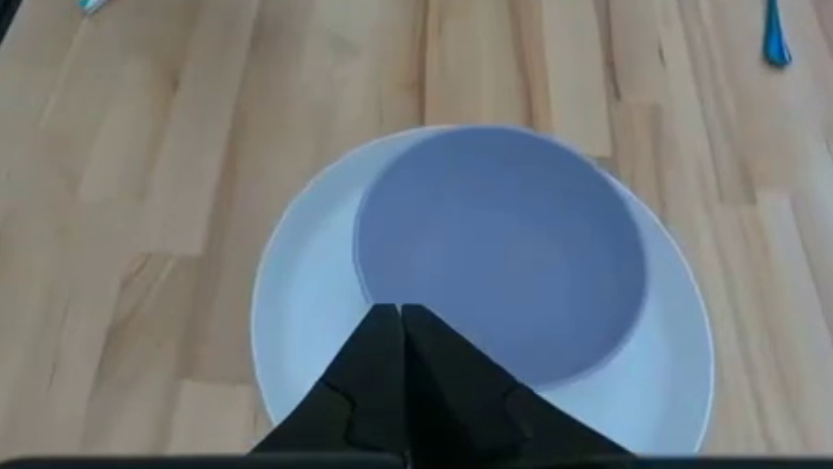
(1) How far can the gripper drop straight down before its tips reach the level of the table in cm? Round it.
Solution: 25 cm
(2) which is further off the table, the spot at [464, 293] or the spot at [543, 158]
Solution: the spot at [543, 158]
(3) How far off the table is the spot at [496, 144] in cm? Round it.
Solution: 7 cm
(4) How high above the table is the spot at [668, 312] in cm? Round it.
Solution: 2 cm
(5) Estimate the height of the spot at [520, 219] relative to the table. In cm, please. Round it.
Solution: 3 cm
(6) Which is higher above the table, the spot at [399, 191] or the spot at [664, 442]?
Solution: the spot at [399, 191]
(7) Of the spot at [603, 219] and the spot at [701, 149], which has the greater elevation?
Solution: the spot at [603, 219]
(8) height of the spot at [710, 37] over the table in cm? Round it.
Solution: 0 cm
